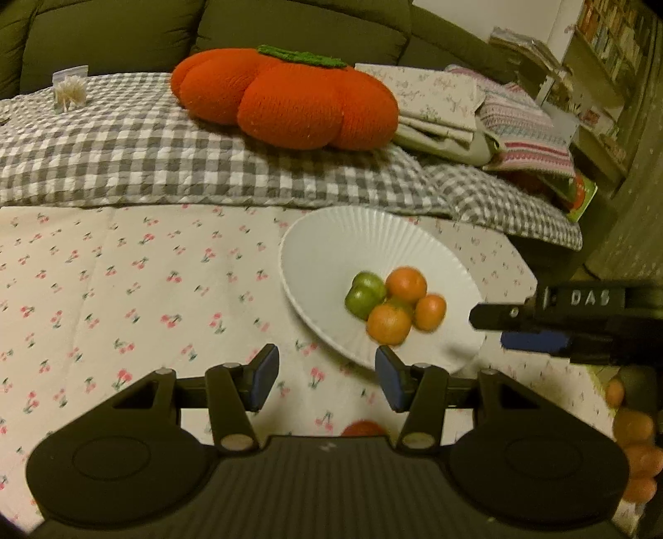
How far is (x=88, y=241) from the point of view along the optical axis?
254 mm

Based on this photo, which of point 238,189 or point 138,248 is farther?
point 238,189

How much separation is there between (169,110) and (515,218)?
0.666m

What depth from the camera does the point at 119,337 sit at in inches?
8.01

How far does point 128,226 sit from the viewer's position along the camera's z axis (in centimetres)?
28.5

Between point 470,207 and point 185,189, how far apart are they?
0.452 m

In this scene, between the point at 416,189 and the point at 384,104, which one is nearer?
the point at 384,104

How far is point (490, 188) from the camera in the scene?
1.792ft

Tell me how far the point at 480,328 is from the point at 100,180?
405 millimetres

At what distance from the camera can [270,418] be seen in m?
0.201

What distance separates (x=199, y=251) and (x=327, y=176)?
19.9 cm

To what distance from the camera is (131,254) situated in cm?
26.3

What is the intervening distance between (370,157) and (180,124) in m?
0.282

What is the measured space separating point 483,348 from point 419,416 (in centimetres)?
28.1

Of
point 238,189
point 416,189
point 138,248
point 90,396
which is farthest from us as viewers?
point 416,189

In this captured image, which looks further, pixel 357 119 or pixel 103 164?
pixel 357 119

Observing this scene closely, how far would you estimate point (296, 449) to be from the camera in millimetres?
58

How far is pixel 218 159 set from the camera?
0.335 meters

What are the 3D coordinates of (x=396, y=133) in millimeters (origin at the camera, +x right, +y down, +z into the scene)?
(140, -291, 562)

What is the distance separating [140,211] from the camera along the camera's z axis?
0.986 feet

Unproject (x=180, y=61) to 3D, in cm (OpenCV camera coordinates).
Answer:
(-38.7, -57.2, 59.7)

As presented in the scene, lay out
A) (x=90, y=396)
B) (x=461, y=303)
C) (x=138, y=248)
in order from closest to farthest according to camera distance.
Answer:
1. (x=90, y=396)
2. (x=138, y=248)
3. (x=461, y=303)

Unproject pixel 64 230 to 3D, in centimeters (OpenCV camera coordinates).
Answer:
(-29.4, -5.4, 25.0)
